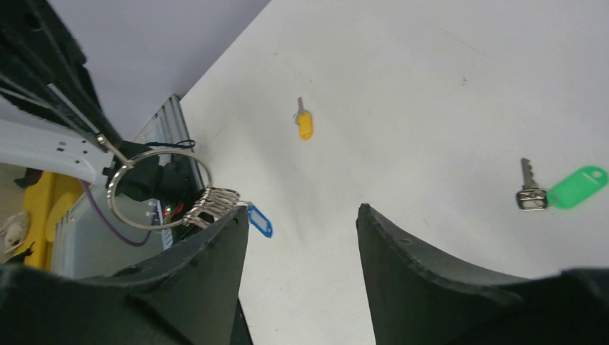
### Robot, how far are your fingertips from the yellow-headed key at pixel [303, 115] in inches? Leave out the unit.
14.0

### Relative to the gripper, how far over to the left or right is the green key at pixel [578, 187] in inches? Leave out the unit. Positive means right.
+9.4

### tcp to the green key at pixel [578, 187] along the approach axis, how far
Report lengths in inches. Leave out the unit.
3.2

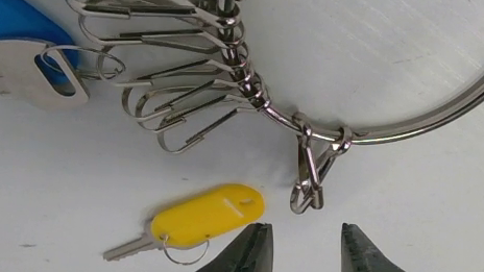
### Robot, how far are your fingertips from the silver key at pixel [10, 75] in inches? Leave out the unit.
3.8

### Relative to the gripper, how far over to the left or right is the yellow-headed key at pixel [211, 215] in inches? Leave out the unit. Positive means right.
-1.5

### tcp to the yellow-headed key at pixel [211, 215] along the approach axis, how far
Report lengths in inches. Leave out the unit.
0.8

